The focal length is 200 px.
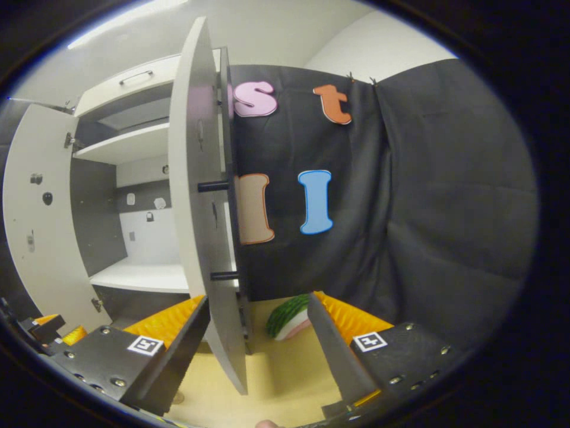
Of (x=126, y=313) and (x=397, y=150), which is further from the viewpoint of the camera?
(x=397, y=150)

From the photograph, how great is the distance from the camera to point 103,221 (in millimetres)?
441

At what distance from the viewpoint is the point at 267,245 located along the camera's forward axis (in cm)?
77.8

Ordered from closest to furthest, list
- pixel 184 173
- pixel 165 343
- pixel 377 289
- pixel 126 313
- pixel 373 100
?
pixel 165 343 → pixel 184 173 → pixel 126 313 → pixel 373 100 → pixel 377 289

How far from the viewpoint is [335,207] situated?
0.81 meters

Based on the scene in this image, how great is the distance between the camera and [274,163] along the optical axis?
2.388ft

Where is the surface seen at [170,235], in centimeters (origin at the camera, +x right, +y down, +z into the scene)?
(-42.3, 8.8, 60.6)

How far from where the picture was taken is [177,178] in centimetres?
12.0

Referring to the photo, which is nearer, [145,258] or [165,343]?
[165,343]

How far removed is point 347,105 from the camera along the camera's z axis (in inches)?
29.77

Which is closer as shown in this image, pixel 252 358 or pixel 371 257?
pixel 252 358

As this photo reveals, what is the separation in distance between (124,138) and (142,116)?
0.26 m

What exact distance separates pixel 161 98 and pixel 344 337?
28.14 inches

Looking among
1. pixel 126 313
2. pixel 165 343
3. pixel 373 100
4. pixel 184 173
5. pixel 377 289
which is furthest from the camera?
pixel 377 289

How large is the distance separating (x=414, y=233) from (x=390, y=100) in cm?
76.7

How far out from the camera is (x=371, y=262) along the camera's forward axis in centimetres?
91.0

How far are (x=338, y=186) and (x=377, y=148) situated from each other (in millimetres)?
303

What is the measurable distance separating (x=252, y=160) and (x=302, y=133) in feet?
0.82

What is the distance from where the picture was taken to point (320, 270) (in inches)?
33.54

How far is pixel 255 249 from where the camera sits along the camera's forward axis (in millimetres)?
770

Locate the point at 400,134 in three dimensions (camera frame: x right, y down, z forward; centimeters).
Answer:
(58.7, -43.6, 73.2)

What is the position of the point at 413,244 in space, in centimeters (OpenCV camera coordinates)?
(63.9, 15.9, 76.4)

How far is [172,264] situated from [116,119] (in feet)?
2.13
